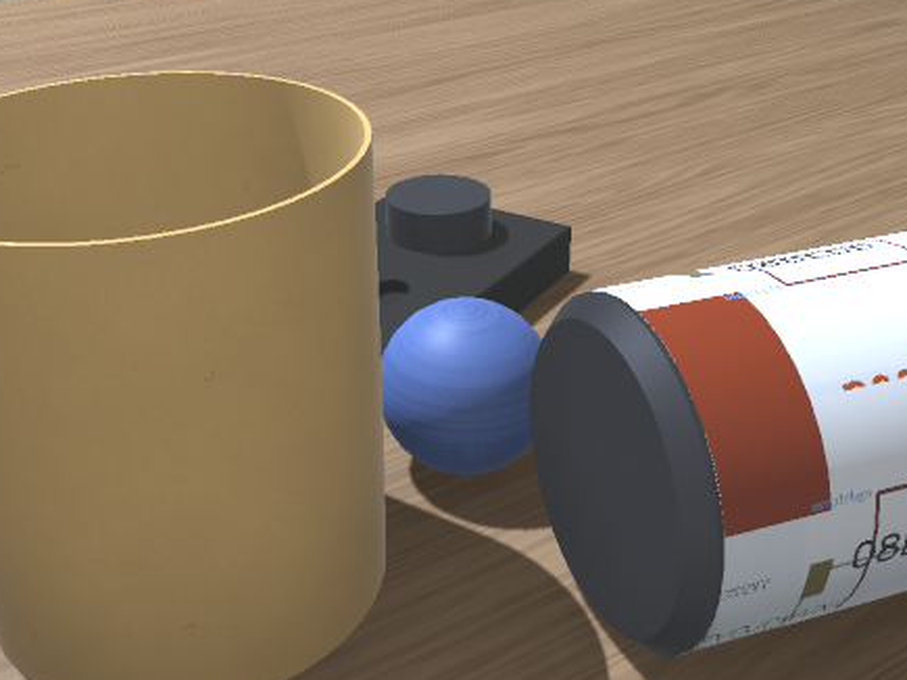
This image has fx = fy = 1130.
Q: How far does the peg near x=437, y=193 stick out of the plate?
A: 0.5 inches
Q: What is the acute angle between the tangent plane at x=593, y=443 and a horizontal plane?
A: 90 degrees
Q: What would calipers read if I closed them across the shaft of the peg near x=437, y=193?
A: 1.2 inches
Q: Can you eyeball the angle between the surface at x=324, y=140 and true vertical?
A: 0 degrees
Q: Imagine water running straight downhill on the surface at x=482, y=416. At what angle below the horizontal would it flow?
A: 78 degrees
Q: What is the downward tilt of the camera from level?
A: 29 degrees
